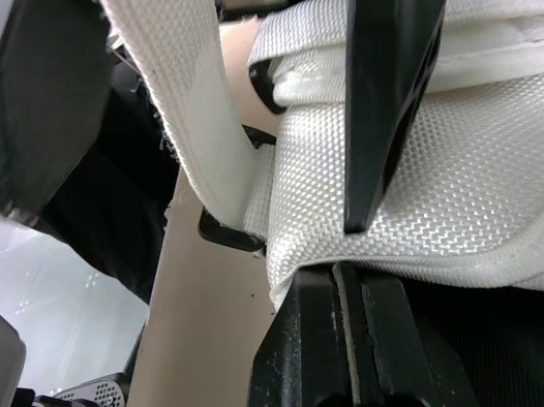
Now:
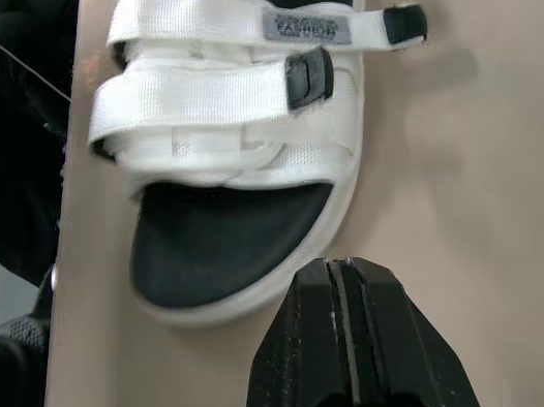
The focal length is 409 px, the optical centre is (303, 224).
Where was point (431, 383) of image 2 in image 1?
on the gripper
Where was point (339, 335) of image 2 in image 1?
on the gripper
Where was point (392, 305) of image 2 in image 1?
on the gripper
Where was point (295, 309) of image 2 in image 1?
on the gripper
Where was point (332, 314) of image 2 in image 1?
on the gripper
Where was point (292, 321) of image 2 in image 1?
on the gripper
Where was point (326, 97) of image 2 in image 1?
out of view
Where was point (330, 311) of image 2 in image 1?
on the gripper
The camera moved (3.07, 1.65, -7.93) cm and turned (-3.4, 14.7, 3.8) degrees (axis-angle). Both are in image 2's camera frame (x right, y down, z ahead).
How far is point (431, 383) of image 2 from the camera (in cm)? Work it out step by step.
Same point in image 1: it moves with the camera, so can't triangulate
Estimated depth ≈ 5.8 cm
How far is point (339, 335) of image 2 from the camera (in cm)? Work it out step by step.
Same point in image 1: it moves with the camera, so can't triangulate
Estimated depth ≈ 6.4 cm
